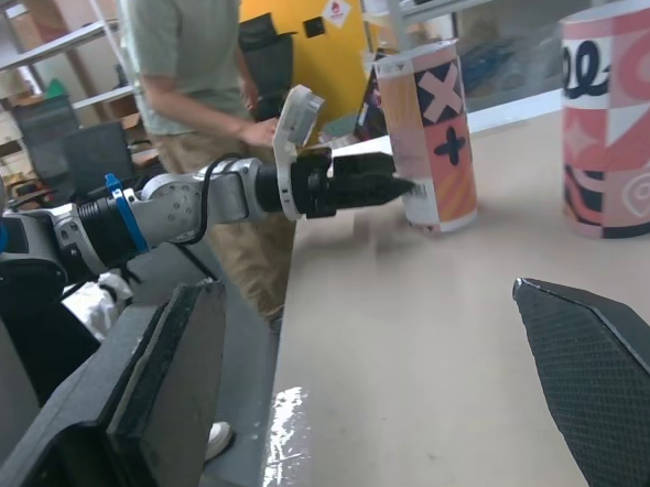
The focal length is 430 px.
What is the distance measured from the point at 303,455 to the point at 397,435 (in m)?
0.048

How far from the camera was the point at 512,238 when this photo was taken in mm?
329

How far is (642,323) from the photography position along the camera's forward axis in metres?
0.072

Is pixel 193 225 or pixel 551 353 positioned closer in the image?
pixel 551 353

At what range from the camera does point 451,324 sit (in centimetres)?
26.7

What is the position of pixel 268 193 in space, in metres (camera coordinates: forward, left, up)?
(0.423, 0.056, 0.049)

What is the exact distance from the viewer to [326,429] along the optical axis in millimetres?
224

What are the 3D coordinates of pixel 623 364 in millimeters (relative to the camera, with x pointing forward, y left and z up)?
(67, -47, -19)

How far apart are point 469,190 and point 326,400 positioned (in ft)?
0.708

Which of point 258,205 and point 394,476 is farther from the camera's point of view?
point 258,205

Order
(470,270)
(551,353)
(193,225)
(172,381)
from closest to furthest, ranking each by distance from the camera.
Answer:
1. (172,381)
2. (551,353)
3. (470,270)
4. (193,225)

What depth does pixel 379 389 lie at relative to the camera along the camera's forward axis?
0.238 m

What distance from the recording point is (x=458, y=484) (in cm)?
18.0

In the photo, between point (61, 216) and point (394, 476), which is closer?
point (394, 476)

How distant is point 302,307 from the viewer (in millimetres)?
331

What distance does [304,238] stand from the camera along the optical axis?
1.438ft

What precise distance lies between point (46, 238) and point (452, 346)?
343 millimetres

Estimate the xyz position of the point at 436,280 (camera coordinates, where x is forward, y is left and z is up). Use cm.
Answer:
(31.1, -8.0, -2.7)

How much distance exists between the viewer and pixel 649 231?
29.0 centimetres

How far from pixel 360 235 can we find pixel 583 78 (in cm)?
21.2

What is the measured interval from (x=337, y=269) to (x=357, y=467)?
18.6 cm

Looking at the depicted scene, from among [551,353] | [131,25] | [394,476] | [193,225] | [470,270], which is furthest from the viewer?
[131,25]

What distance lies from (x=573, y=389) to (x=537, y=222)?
0.290m
